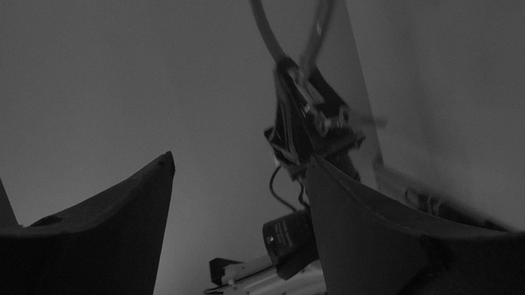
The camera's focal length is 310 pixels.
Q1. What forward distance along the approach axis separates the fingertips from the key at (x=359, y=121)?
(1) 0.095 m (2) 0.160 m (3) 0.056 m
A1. 1

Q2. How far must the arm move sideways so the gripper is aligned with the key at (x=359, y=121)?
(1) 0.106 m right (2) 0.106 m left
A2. 1

